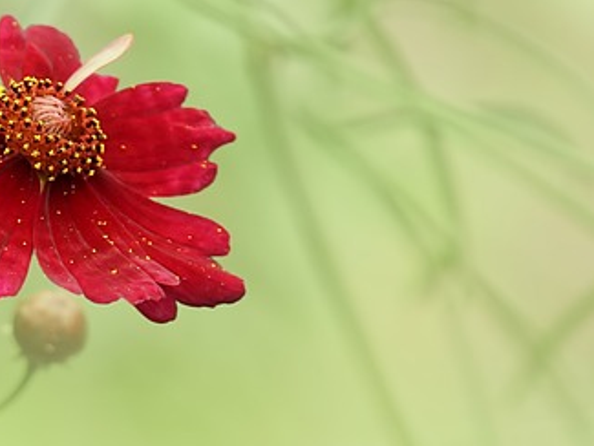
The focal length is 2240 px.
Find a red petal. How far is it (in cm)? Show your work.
Location: (130, 249)
Edge pixels: (41, 218), (243, 289)
Span in pixels = √((243 − 41)² + (289 − 218)²) = 214 px
Actual span ≈ 1.8 cm
Depth = focal length × actual span / span in pixels = 2240 × 1.8 / 214 = 18.8 cm
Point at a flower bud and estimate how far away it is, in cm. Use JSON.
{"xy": [50, 328], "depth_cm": 19.8}
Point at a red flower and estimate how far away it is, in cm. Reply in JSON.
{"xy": [31, 170], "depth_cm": 20.2}
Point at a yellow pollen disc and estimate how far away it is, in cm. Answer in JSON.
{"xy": [48, 127], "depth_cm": 20.0}
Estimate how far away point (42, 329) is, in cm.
19.8
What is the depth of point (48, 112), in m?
0.201
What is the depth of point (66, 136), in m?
0.202
